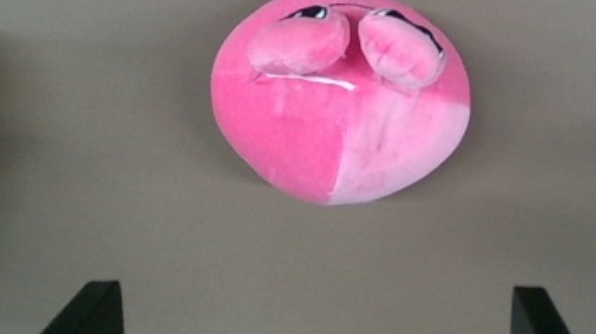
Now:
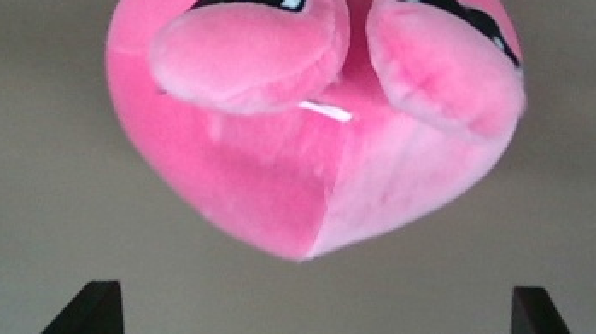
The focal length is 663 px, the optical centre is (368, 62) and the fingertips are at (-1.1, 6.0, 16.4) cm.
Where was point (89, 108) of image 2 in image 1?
[190, 138]
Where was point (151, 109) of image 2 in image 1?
[240, 104]
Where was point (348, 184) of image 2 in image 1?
[355, 128]
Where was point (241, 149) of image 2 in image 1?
[294, 117]
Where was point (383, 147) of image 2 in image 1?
[374, 107]
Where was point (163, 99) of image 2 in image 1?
[248, 93]
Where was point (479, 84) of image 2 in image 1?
[413, 48]
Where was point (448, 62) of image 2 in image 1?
[397, 37]
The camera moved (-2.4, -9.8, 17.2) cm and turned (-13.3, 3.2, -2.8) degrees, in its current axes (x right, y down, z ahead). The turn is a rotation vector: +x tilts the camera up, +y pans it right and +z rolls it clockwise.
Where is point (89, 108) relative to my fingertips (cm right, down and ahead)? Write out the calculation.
Same point in image 1: (190, 138)
Lens distortion: small
Corrected for the turn = (190, 138) rotated by (13.3, -3.2, 2.8) degrees = (149, -27)
Disparity in y = -27 - 108 = -135 px
Pixels from centre = -27 - 62 = -89 px
Depth = (focal length · move down - pixels from centre · move ahead) / disparity = (663 · (-9.8) - (-89) · 17.2) / (-135) = (-6497.4 - (-1530.8)) / (-135) = -4966.6 / (-135) = 36.8 cm
Right of the camera = (x - centre x) · depth / focal length = (89 - 368) · 36.8 / 663 = -15.5 cm
Down from the camera = (y - centre y) · depth / focal length = (108 - 62) · 36.8 / 663 = 2.6 cm
Offset = (right, down, depth) - fingertips = (-15.5, 2.6, 36.8) - (-1.1, 6.0, 16.4) = (-14.4, -3.4, 20.4) cm
Is that point where the fingertips would close? no
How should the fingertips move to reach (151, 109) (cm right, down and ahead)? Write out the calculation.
Same point in image 1: (240, 104)
Lens distortion: small
Corrected for the turn = (240, 104) rotated by (13.3, -3.2, 2.8) degrees = (201, -59)
Disparity in y = -59 - 109 = -168 px
Pixels from centre = -59 - 62 = -121 px
Depth = (focal length · move down - pixels from centre · move ahead) / disparity = (663 · (-9.8) - (-121) · 17.2) / (-168) = (-6497.4 - (-2081.2)) / (-168) = -4416.2 / (-168) = 26.3 cm
Right of the camera = (x - centre x) · depth / focal length = (151 - 368) · 26.3 / 663 = -8.6 cm
Down from the camera = (y - centre y) · depth / focal length = (109 - 62) · 26.3 / 663 = 1.9 cm
Offset = (right, down, depth) - fingertips = (-8.6, 1.9, 26.3) - (-1.1, 6.0, 16.4) = (-7.5, -4.1, 9.9) cm
Is that point where the fingertips would close? no
